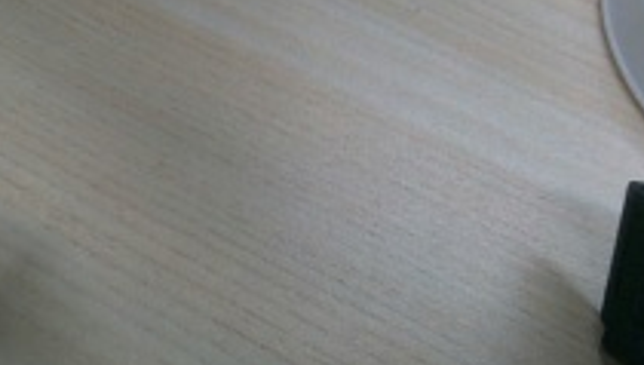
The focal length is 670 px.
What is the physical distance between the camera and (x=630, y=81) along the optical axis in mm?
126

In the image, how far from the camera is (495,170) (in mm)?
115

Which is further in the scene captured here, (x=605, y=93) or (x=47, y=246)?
(x=605, y=93)

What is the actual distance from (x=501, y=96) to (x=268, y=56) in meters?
0.041

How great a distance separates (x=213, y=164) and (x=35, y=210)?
0.029 m

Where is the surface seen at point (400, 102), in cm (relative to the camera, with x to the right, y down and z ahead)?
(1.3, -1.4, 11.8)

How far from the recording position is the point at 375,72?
12.0 cm

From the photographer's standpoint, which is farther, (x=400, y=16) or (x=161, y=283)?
(x=400, y=16)

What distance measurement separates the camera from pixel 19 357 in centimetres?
9.1

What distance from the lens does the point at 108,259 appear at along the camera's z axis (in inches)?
3.89

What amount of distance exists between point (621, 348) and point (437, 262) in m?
0.027

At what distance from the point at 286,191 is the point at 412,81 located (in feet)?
0.102

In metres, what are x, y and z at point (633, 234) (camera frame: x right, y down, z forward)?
(0.036, 0.006, 0.085)

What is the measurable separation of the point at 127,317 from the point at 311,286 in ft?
0.091

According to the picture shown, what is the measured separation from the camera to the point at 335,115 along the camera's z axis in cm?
11.5

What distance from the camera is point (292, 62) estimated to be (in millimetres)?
118

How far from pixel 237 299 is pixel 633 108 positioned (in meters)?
0.076

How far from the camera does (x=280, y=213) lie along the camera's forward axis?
0.348 feet

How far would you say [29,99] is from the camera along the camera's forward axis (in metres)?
0.108

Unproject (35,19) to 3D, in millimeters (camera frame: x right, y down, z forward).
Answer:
(-53, -30, 115)
